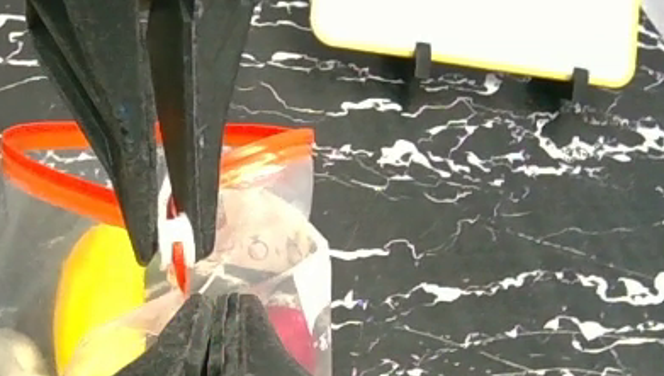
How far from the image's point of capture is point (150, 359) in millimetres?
104

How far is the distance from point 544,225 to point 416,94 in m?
0.151

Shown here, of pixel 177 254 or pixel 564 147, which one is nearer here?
pixel 177 254

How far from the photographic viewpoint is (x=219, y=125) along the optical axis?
18.8 centimetres

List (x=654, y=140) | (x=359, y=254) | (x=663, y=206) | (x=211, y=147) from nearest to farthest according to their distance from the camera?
(x=211, y=147), (x=359, y=254), (x=663, y=206), (x=654, y=140)

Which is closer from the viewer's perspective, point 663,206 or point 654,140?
point 663,206

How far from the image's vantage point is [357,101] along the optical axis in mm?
613

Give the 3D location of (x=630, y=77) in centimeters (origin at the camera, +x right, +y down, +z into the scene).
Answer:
(28.2, -10.4, 73.8)

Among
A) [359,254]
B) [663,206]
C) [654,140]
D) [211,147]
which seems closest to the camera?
[211,147]

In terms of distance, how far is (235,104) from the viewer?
572mm

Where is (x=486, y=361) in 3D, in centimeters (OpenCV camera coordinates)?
(10.0, 11.3, 48.8)

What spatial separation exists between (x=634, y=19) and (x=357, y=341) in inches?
16.04

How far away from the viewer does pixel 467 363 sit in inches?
19.01

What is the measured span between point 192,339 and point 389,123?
0.503 metres

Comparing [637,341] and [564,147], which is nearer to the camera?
[637,341]

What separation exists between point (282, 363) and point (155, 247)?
107mm

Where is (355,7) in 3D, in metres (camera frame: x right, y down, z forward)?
(0.018, -0.146, 0.612)

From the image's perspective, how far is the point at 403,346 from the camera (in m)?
0.478

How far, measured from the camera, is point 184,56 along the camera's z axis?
0.578ft

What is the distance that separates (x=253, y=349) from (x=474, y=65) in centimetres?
56.6

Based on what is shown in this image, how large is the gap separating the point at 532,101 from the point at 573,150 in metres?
0.059

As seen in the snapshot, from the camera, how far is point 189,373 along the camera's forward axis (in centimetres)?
10.6

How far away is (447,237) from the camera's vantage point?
1.794ft
